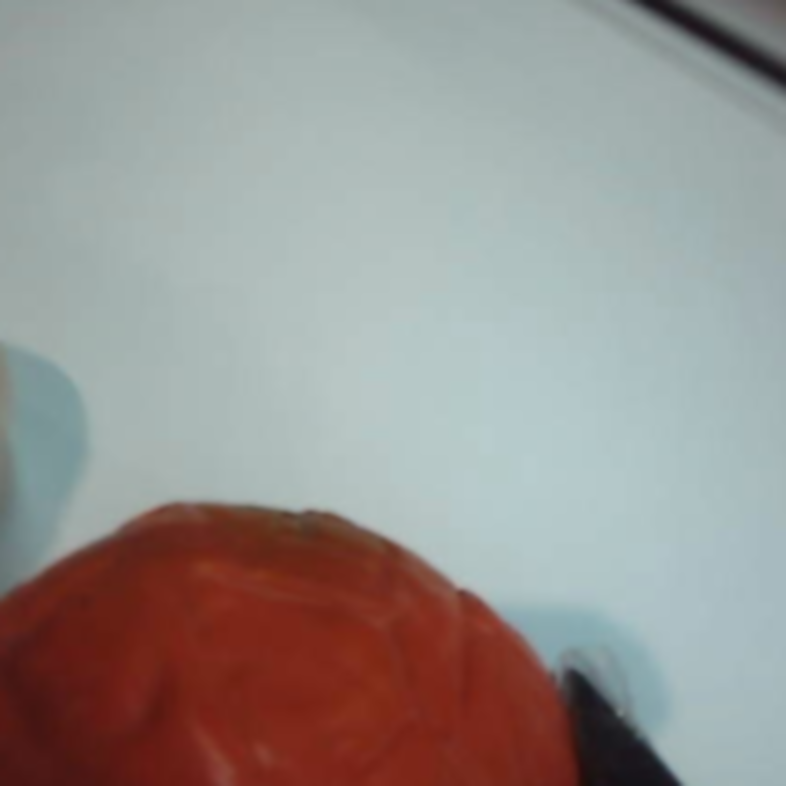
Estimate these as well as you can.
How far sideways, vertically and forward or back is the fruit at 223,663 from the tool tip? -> Looks like 0.000 m to the left, 0.025 m up and 0.017 m back.
